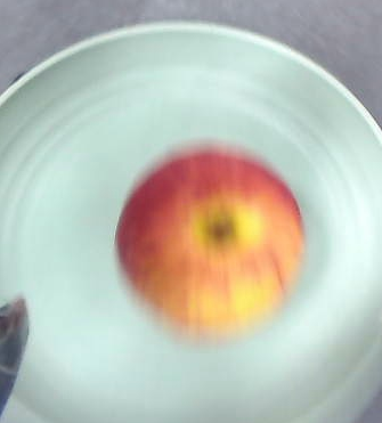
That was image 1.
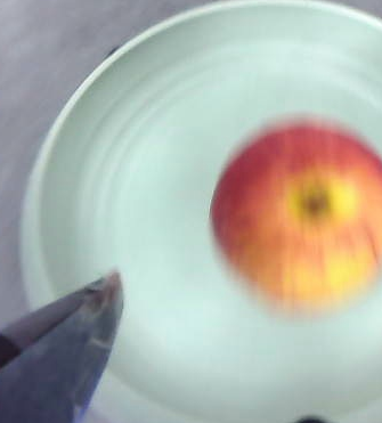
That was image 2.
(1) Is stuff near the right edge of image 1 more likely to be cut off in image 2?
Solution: yes
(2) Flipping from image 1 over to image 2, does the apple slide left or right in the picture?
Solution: right
